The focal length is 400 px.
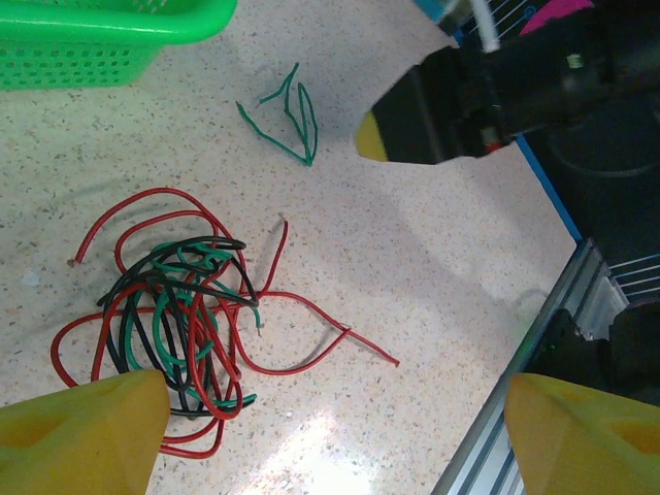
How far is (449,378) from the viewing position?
372 millimetres

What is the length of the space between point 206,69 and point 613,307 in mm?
682

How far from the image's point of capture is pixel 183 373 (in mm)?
245

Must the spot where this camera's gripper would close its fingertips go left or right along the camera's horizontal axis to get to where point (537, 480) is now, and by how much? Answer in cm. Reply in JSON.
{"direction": "right", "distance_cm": 4.1}

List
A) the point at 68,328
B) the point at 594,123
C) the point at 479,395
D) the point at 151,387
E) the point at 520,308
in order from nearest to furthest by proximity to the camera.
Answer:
the point at 151,387
the point at 68,328
the point at 479,395
the point at 520,308
the point at 594,123

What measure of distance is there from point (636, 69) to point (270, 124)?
25.6 cm

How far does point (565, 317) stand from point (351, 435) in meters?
0.375

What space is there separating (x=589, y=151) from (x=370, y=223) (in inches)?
18.28

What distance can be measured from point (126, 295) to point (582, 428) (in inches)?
8.72

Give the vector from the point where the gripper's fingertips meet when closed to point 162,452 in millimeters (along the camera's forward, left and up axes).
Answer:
(119, 90, -75)

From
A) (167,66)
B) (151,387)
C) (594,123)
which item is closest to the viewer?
(151,387)

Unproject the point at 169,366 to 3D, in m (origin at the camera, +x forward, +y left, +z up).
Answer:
(0.228, 0.092, -0.068)

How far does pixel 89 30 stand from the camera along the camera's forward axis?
177mm

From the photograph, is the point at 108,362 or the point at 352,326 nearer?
the point at 108,362

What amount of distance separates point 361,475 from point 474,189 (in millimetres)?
367

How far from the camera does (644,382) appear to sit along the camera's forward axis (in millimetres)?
361

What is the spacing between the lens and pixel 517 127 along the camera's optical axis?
9.35 inches

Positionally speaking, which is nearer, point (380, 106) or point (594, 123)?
point (380, 106)

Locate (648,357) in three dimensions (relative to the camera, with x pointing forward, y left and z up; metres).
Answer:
(0.361, -0.289, -0.100)

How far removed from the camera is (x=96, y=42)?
18.7cm

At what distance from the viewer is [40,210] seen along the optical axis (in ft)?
0.745

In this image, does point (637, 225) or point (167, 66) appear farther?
point (637, 225)

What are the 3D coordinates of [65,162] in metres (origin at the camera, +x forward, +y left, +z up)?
(0.243, 0.162, 0.052)

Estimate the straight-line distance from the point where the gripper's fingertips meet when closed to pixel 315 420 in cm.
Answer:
20.8

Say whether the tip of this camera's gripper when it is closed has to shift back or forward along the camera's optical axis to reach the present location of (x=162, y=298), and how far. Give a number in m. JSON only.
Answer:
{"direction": "forward", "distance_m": 0.128}

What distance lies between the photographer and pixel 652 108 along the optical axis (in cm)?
56.1

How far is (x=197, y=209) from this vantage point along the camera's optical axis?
28.3cm
